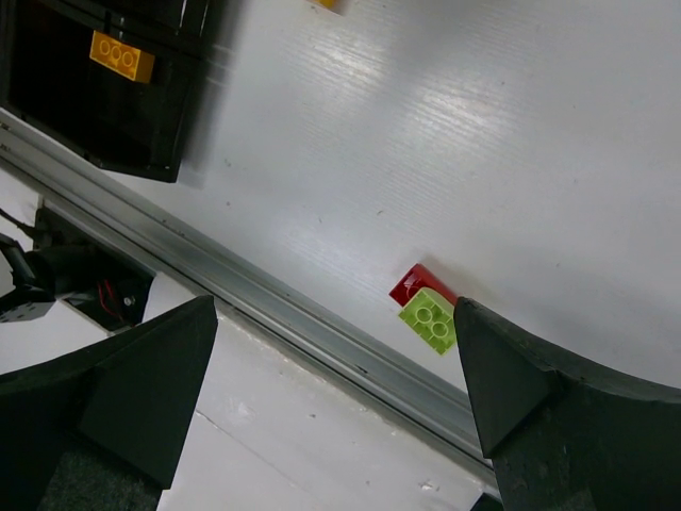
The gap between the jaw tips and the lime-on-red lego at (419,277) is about 20.2 cm.
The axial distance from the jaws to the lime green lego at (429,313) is 9.2 cm.
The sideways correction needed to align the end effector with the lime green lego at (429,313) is 6.7 cm to the right.
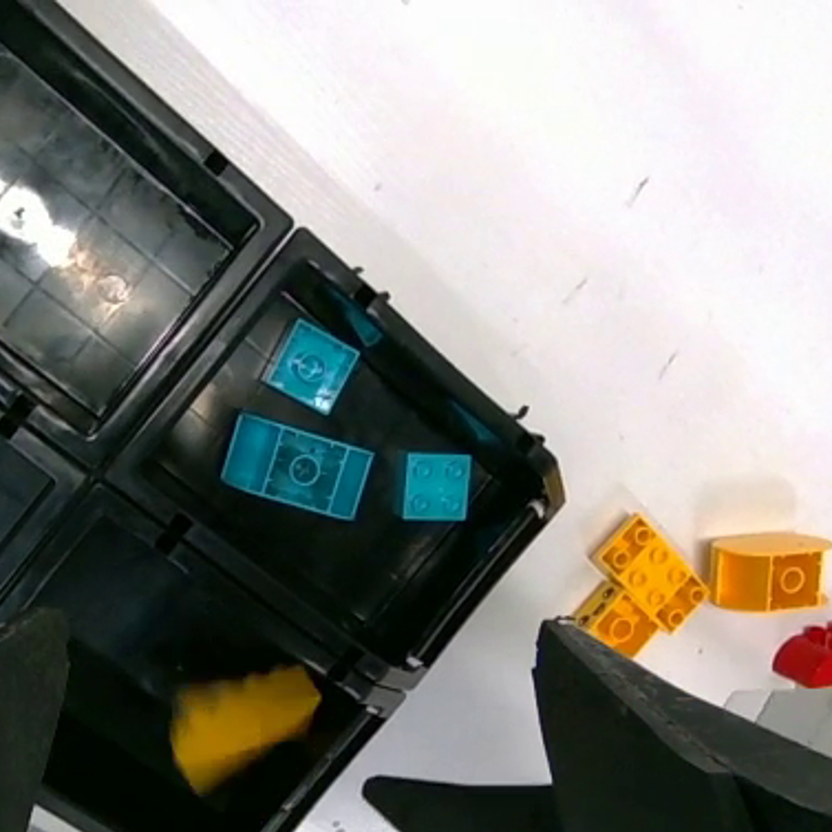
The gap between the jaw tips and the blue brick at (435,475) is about 26.9 cm.
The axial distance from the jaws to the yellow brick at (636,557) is 19.3 cm.
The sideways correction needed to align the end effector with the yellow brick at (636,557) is 16.1 cm to the right.
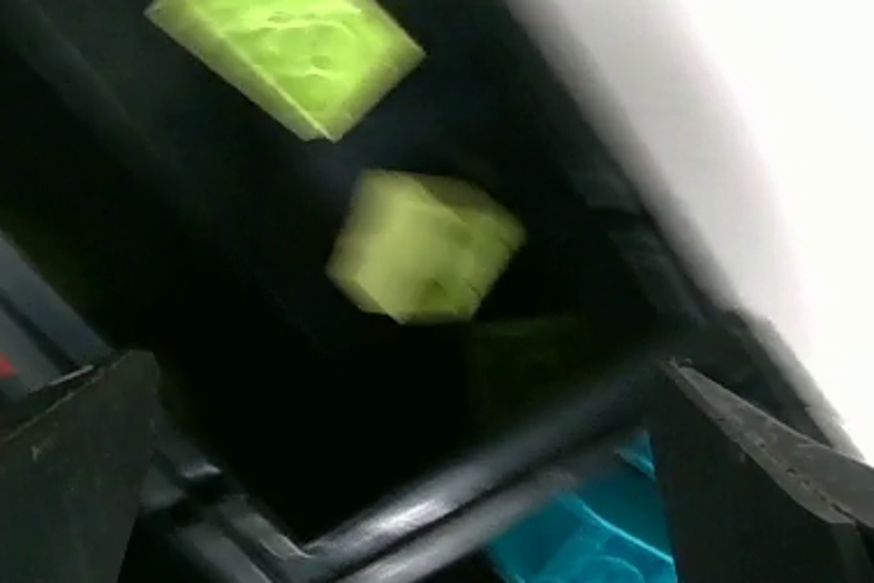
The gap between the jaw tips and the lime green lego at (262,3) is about 10.6 cm.
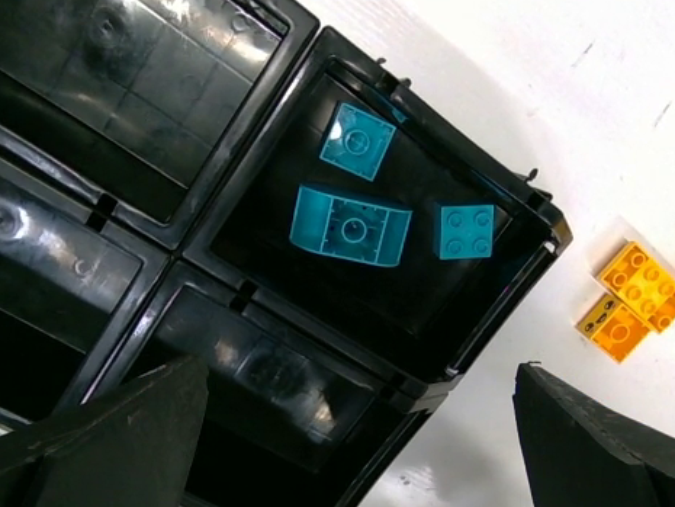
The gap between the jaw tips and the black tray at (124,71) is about 24.3 cm.
